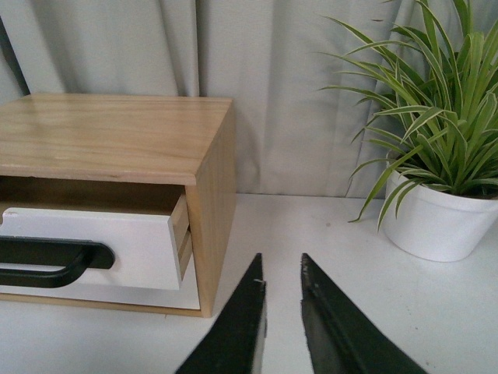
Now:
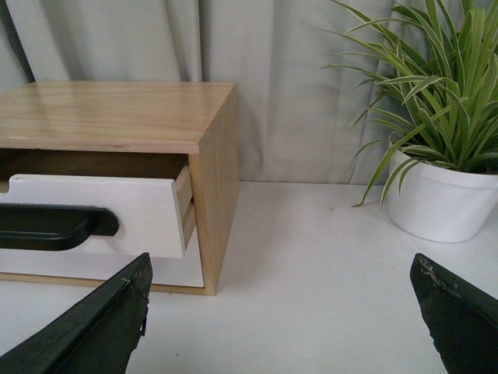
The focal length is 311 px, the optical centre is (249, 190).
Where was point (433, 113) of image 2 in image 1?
[431, 135]
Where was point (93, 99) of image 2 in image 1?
[89, 116]
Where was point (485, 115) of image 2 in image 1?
[482, 140]
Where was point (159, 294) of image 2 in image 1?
[155, 316]
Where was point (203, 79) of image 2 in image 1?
[200, 94]
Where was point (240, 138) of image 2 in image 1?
[237, 152]
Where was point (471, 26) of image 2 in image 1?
[470, 49]
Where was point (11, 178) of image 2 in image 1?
[4, 213]
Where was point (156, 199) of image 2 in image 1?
[153, 236]
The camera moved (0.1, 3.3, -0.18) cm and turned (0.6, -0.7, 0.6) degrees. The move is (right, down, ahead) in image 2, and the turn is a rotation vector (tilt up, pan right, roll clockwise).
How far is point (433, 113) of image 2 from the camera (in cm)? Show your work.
In image 1: (431, 135)
Lens distortion: small
Corrected for the turn = (431, 135) rotated by (-0.6, 0.7, -0.6) degrees = (435, 136)
Disparity in y = 136 - 113 = 23 px
Pixels from centre = 136 - 190 = -54 px
Depth = (focal length * move down - pixels from centre * move ahead) / disparity = (311 * 3.3 - (-54) * (-0.18)) / 23 = (1026.3 - 9.72) / 23 = 1016.58 / 23 = 44.2 cm
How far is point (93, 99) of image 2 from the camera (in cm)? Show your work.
In image 1: (89, 116)
Lens distortion: small
Corrected for the turn = (89, 116) rotated by (-0.6, 0.7, -0.6) degrees = (93, 122)
Disparity in y = 122 - 99 = 23 px
Pixels from centre = 122 - 190 = -68 px
Depth = (focal length * move down - pixels from centre * move ahead) / disparity = (311 * 3.3 - (-68) * (-0.18)) / 23 = (1026.3 - 12.24) / 23 = 1014.06 / 23 = 44.1 cm
